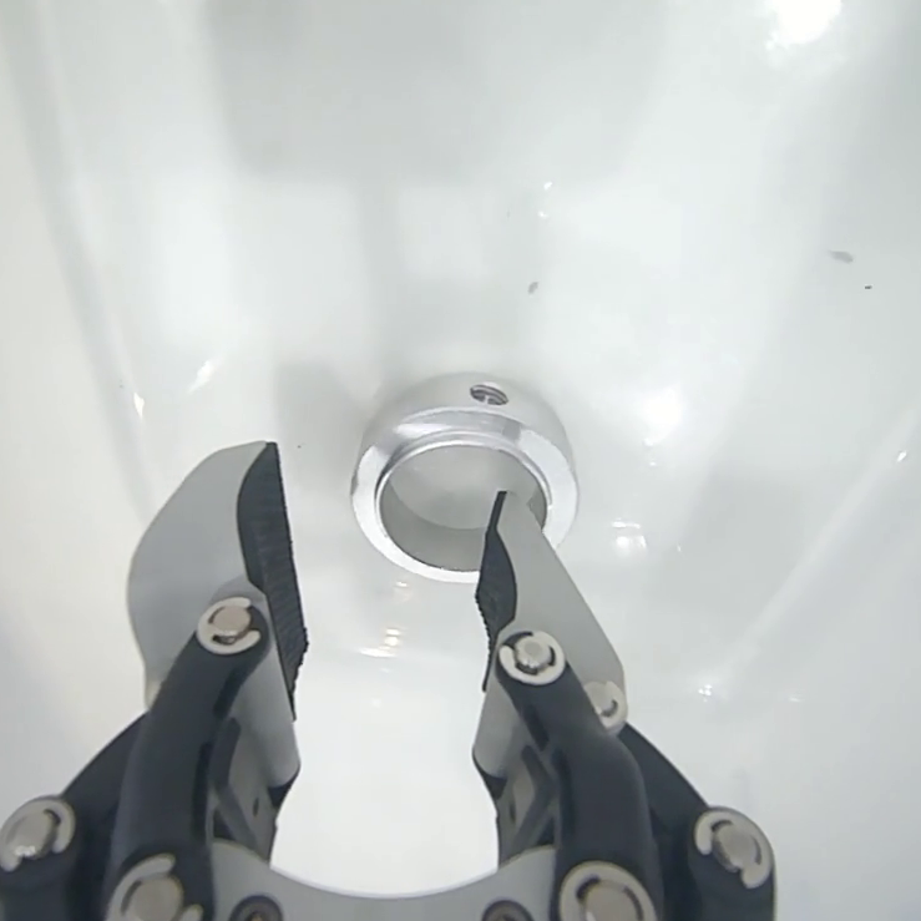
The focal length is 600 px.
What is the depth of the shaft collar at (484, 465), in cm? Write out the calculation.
Real span ≈ 5.0 cm
Edge pixels: (358, 522), (564, 430)
Span in pixels = √((564 - 358)² + (522 - 430)²) = 226 px
Distance from the camera = focal length · real span / span in pixels = 600 · 5.0 / 226 = 13.3 cm
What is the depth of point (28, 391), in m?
0.145
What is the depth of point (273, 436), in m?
0.144
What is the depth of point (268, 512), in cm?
11.6
